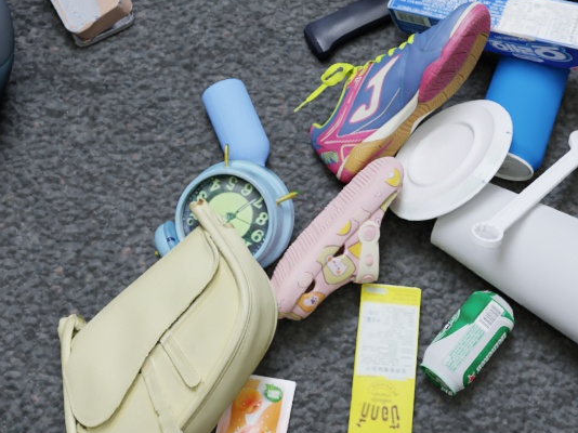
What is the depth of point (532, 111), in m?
1.04
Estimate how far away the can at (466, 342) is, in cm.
98.1
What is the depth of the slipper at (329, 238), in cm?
99.6
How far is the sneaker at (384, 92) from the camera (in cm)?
102.7
